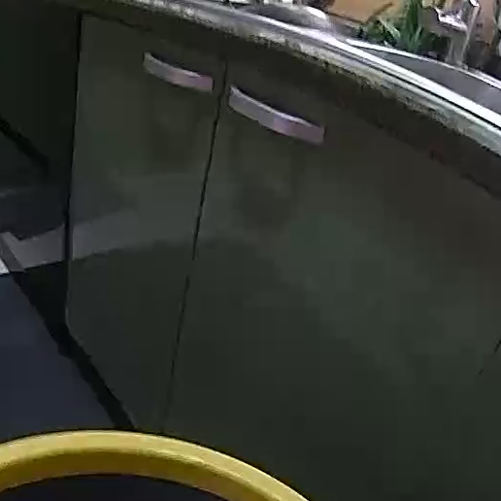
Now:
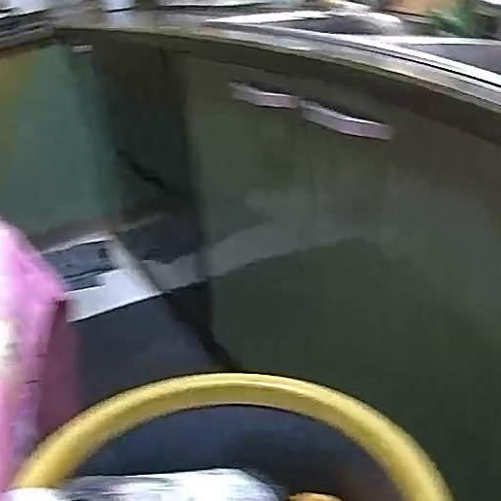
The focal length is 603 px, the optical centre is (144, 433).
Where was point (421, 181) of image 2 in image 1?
[354, 200]
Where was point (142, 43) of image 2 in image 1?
[50, 0]
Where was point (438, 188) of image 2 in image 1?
[374, 212]
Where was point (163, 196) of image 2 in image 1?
[33, 167]
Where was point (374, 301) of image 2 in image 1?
[265, 320]
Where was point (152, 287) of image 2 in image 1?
[4, 264]
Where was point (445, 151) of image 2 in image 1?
[392, 173]
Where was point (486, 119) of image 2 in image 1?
[456, 149]
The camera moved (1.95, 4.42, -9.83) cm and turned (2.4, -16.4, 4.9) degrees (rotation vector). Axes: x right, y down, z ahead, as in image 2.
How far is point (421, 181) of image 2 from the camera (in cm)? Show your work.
In image 1: (354, 200)
Lens distortion: too large to triangulate
Depth by eye ≈ 51.0 cm
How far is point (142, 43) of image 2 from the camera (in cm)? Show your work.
In image 1: (50, 0)
Lens distortion: too large to triangulate
Depth by eye ≈ 101.0 cm
